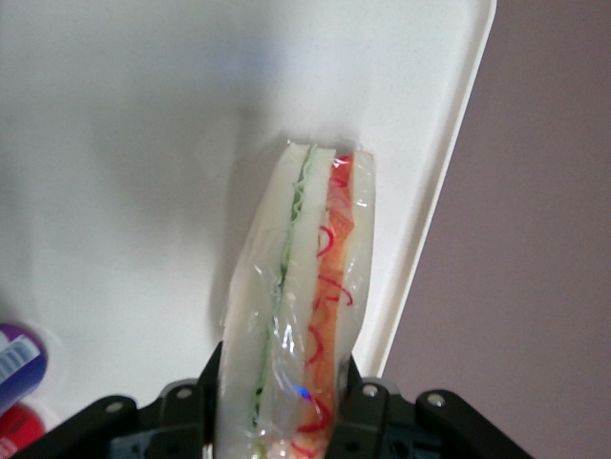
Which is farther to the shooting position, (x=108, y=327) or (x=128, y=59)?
(x=108, y=327)

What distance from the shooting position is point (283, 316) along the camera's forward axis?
0.14 meters

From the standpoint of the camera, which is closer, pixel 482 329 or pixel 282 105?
pixel 282 105

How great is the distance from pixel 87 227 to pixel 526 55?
0.910 feet

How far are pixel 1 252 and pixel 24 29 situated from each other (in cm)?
12.4

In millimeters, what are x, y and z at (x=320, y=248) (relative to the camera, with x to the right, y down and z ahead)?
(5, 8, 162)

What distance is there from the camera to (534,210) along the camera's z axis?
238 millimetres

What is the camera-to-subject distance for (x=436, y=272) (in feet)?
0.80

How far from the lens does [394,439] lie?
95 mm

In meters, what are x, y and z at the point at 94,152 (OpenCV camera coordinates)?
(-0.121, -0.044, 0.205)

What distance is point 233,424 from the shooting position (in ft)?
0.40

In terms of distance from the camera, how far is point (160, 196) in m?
0.21

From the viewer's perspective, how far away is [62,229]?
213 millimetres

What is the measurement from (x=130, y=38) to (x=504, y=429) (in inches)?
14.28

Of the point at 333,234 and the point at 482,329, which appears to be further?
the point at 482,329

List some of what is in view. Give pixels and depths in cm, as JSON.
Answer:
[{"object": "tray", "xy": [115, 144], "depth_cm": 20.5}, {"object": "sandwich", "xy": [299, 286], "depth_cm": 15.1}]

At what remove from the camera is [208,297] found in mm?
231

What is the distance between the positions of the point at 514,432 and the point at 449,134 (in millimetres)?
233
